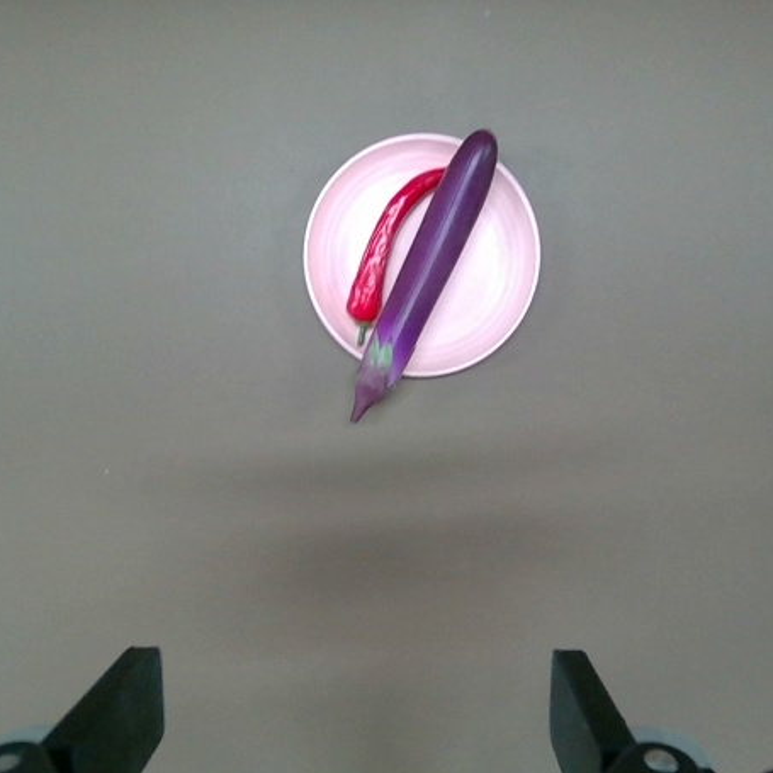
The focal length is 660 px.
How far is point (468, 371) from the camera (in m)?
0.589
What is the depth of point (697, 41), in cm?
54.4
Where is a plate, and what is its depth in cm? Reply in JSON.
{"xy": [485, 301], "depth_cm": 57.0}
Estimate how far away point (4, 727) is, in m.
0.641
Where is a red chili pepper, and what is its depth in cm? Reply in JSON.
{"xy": [367, 289], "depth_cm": 55.1}
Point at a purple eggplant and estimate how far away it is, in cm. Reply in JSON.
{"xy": [457, 199], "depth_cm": 51.5}
